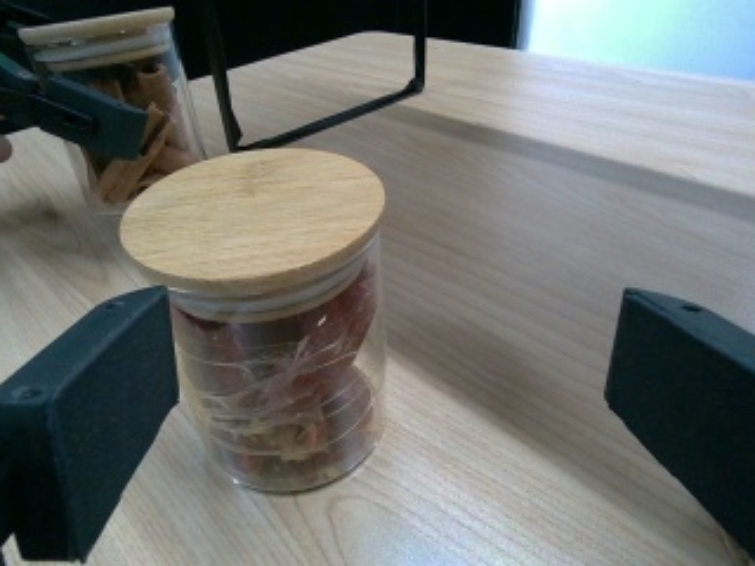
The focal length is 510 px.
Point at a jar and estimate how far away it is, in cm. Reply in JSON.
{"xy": [251, 229], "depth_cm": 12.1}
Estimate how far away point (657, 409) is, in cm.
8.7
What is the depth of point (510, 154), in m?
0.343
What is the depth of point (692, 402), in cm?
7.9
